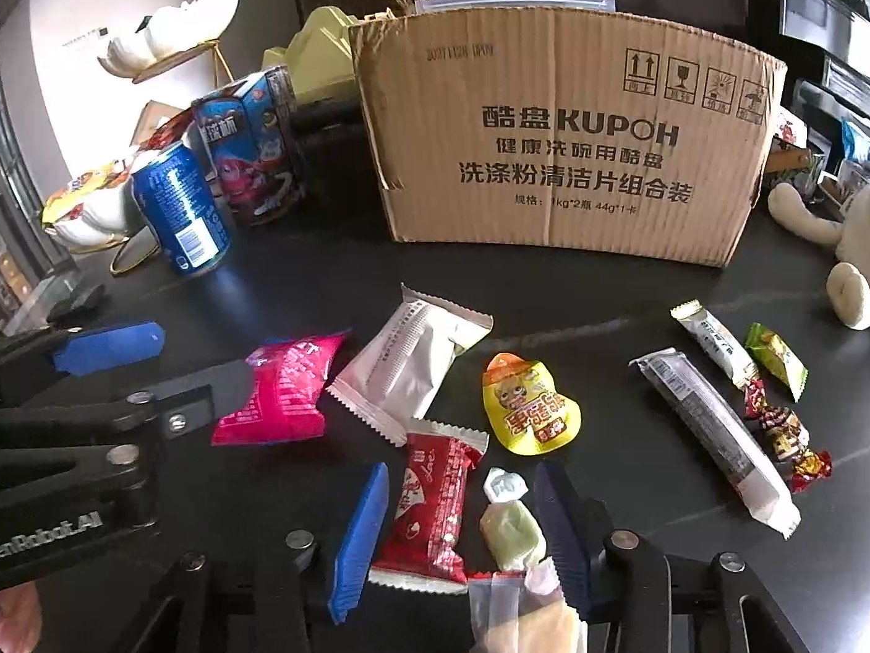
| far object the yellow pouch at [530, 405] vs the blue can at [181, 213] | The blue can. |
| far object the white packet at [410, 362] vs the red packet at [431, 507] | The white packet. |
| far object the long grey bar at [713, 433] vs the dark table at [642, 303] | The dark table. |
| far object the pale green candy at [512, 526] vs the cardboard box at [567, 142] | The cardboard box. |
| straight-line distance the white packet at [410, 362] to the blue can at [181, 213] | 9 inches. |
